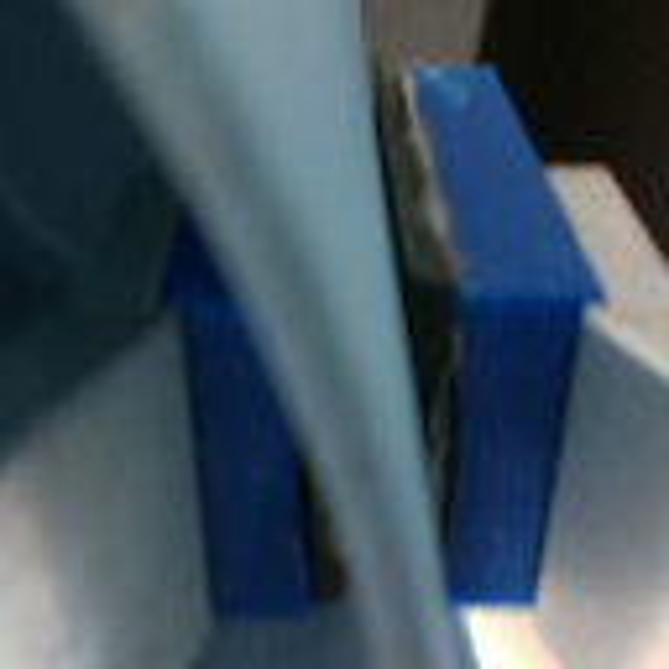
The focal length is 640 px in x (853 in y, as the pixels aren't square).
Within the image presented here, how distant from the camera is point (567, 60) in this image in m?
0.44

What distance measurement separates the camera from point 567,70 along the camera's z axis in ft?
1.45

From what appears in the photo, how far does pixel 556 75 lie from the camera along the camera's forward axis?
0.45 m

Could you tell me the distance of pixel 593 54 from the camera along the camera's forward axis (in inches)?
16.65

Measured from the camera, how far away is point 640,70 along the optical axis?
41.0cm

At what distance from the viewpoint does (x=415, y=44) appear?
0.49 meters

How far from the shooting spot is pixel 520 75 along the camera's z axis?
465mm

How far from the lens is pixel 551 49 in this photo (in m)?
0.44

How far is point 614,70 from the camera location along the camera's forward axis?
0.42 metres
